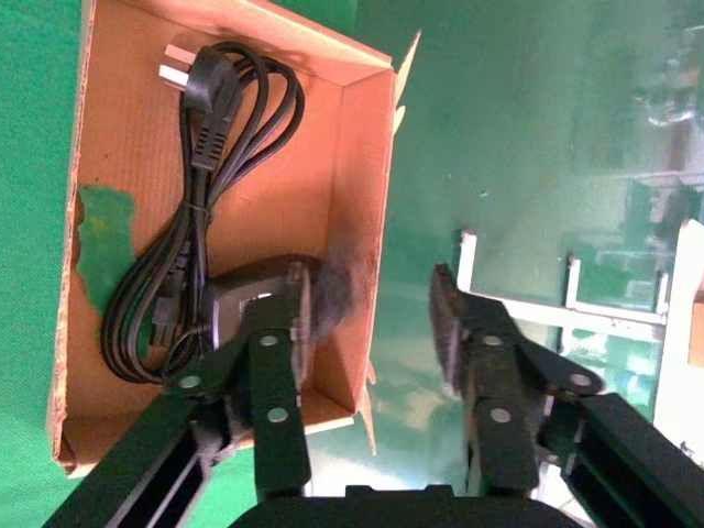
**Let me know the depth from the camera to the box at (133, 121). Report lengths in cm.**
~26.2 cm

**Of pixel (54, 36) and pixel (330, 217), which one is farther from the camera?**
pixel (330, 217)

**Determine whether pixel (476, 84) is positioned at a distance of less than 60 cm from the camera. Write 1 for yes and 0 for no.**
0

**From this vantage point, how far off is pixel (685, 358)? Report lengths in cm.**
~124.1 cm

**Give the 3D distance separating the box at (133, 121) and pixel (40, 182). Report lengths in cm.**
~5.8 cm

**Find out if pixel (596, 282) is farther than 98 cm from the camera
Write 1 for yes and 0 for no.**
1

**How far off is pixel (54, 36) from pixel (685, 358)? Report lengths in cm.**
~146.6 cm

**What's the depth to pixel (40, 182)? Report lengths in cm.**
~23.9 cm

